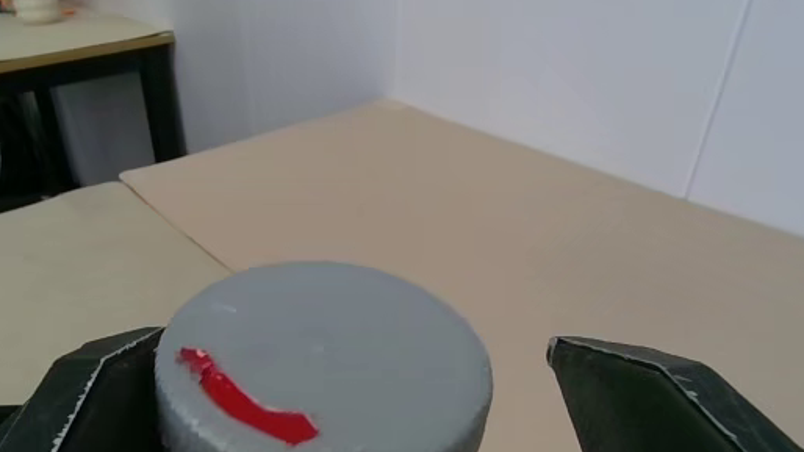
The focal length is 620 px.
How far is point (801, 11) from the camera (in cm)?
44.7
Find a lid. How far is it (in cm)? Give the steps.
Position in the image: (324, 385)
Edge pixels: (157, 392), (491, 392)
Span in the image = 491 - 157 = 334 px
True span ≈ 4.3 cm
Depth = focal length · true span / span in the image = 620 · 4.3 / 334 = 8.0 cm
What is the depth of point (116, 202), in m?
0.60
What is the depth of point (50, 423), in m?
0.06
